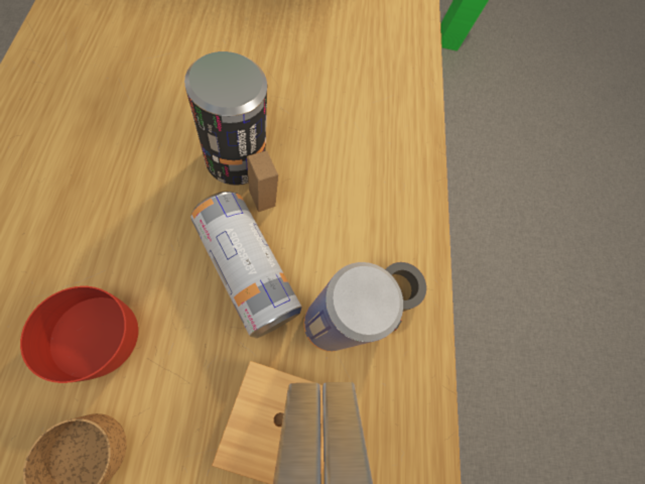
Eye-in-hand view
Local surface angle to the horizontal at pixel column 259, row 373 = 0 deg
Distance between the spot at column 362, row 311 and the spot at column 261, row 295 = 107 mm
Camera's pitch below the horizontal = 68 deg
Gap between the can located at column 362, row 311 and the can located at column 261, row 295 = 6 mm
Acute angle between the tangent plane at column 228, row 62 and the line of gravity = 90 deg
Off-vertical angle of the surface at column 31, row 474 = 0 deg
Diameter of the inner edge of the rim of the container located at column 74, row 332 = 73 mm
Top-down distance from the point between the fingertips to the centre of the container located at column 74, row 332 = 179 mm
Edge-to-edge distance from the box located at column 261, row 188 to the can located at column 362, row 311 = 113 mm
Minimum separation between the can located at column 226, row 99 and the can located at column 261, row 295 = 25 mm
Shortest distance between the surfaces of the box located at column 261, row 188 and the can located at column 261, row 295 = 13 mm
